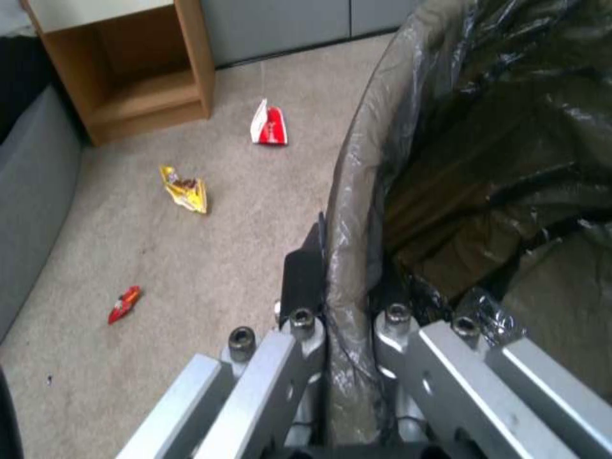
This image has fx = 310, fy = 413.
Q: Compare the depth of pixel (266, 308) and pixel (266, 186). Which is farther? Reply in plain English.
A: It would be pixel (266, 186).
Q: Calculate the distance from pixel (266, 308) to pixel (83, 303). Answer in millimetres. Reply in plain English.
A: I'd say 405 millimeters.
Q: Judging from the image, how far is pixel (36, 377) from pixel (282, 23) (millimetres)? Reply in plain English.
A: Somewhere around 1092 millimeters.
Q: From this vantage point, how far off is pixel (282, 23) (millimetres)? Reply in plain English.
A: I'd say 1193 millimeters.
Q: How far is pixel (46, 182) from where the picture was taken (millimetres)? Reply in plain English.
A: Close to 776 millimeters.
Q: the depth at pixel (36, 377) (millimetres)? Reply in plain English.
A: Roughly 581 millimeters.
